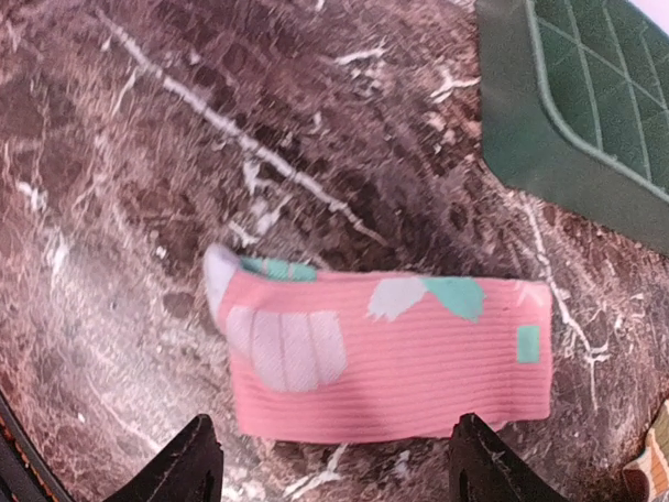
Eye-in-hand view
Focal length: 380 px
Q1. In which horizontal direction in the image should the gripper be moved to line up with the green divided tray @ (589, 88)?
A1. Right.

Q2. The green divided tray @ (589, 88): which way does the pink sock have to move to get there, right or left?
A2. Right.

Q3. In this photo, which way must the green divided tray @ (589, 88) travel vertically to reach the pink sock: up or down?
A3. Down.

